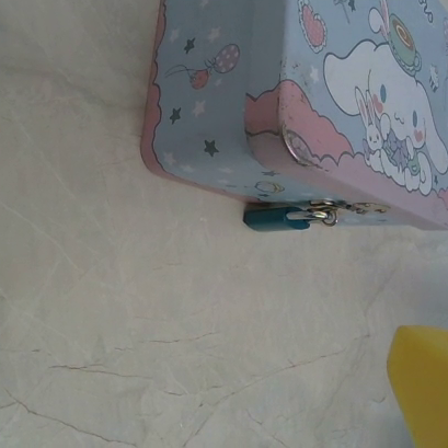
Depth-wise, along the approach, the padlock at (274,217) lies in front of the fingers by 12.2 centimetres.
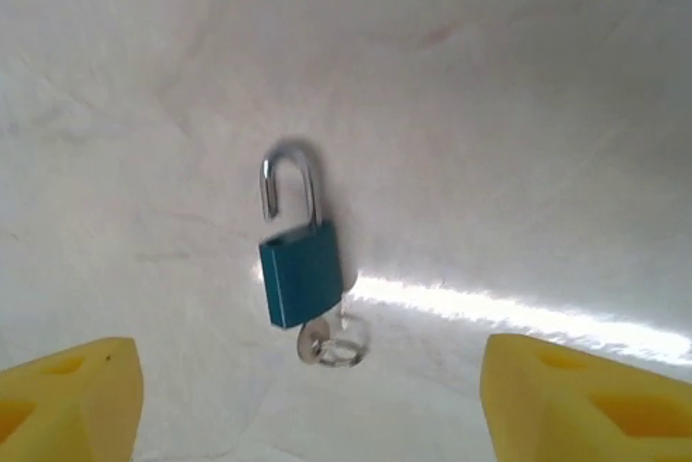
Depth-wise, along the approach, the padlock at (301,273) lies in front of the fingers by 5.8 centimetres.
